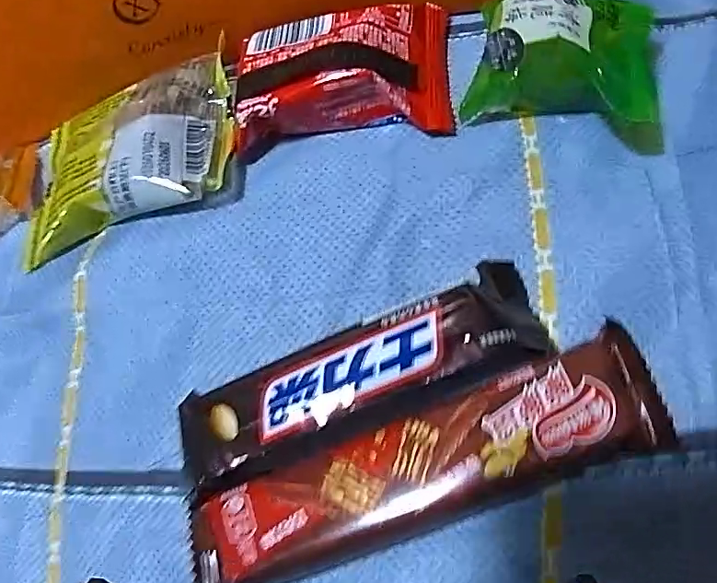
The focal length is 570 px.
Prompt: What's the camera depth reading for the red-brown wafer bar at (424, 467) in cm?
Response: approx. 12.4 centimeters

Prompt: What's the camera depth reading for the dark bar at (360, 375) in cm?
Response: approx. 13.4 centimeters

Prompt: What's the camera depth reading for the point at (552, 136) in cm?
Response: approx. 17.0 centimeters

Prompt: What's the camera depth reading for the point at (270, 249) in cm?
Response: approx. 17.9 centimeters

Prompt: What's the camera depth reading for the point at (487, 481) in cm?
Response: approx. 12.0 centimeters

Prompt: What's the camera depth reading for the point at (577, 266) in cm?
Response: approx. 15.0 centimeters

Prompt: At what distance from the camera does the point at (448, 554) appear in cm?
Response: approx. 12.6 centimeters

